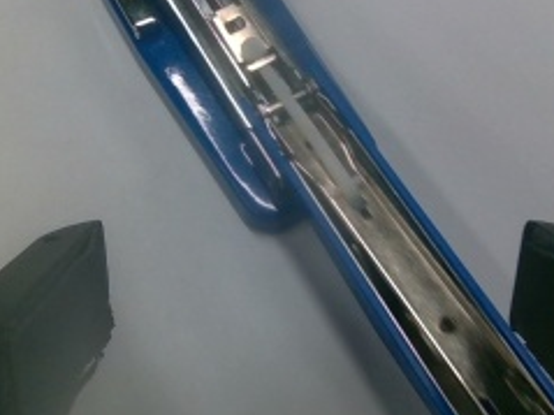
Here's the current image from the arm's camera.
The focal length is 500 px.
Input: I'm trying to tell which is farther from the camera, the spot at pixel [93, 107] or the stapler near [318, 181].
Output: The spot at pixel [93, 107].
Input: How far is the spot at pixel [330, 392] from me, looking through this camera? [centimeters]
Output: 14.0 centimeters.
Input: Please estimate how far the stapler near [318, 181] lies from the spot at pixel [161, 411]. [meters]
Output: 0.078 meters.
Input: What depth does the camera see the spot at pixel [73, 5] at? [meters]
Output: 0.197 meters.
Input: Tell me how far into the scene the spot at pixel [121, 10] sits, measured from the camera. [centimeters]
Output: 18.1 centimeters.
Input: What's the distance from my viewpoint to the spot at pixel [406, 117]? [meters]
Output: 0.172 meters.
